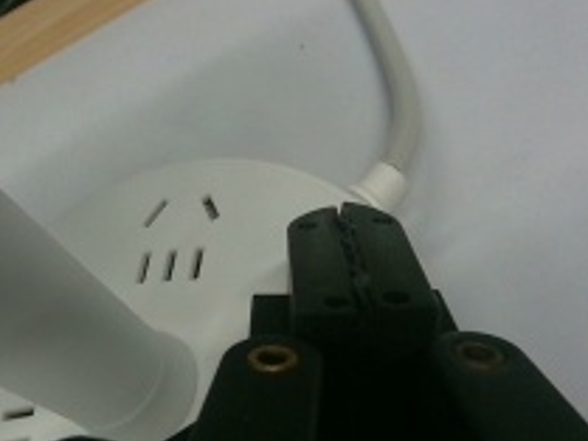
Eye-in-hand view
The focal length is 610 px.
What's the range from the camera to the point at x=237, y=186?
Its depth is about 14cm.
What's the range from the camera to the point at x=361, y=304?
Its depth is about 8cm.
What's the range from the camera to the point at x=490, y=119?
Its depth is about 17cm.
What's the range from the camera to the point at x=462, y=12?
Its depth is about 19cm.
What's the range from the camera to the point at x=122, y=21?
Its depth is about 25cm.
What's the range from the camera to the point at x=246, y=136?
Its depth is about 19cm.
